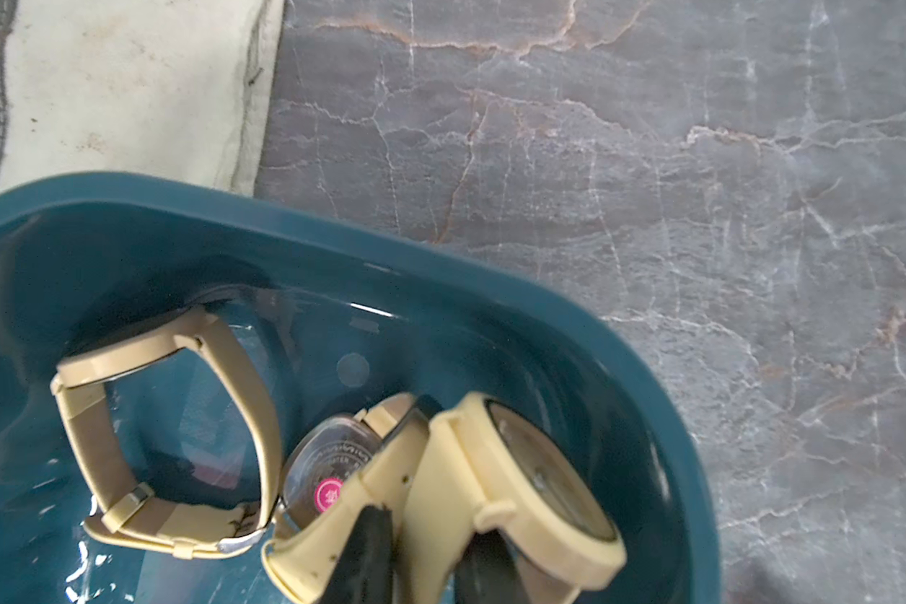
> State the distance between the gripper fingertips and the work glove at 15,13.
Around 7.5 in
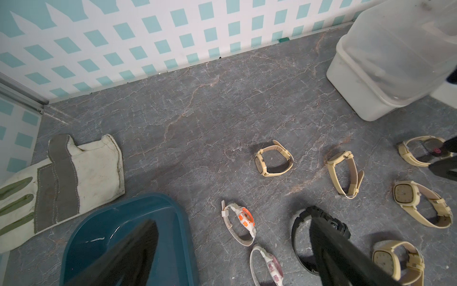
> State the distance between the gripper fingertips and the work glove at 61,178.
Around 15.8 in
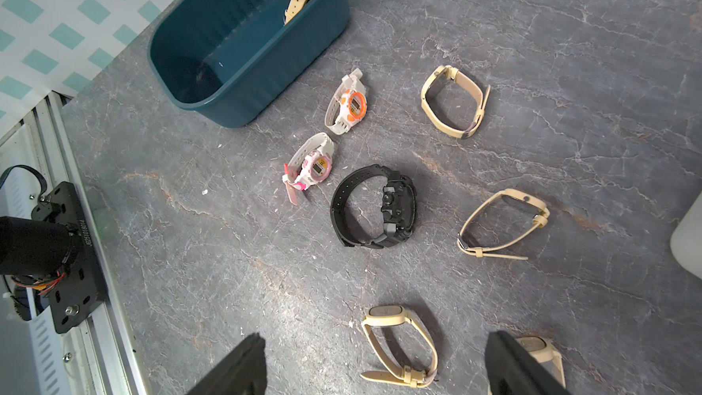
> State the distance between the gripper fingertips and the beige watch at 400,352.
Around 6.3 in
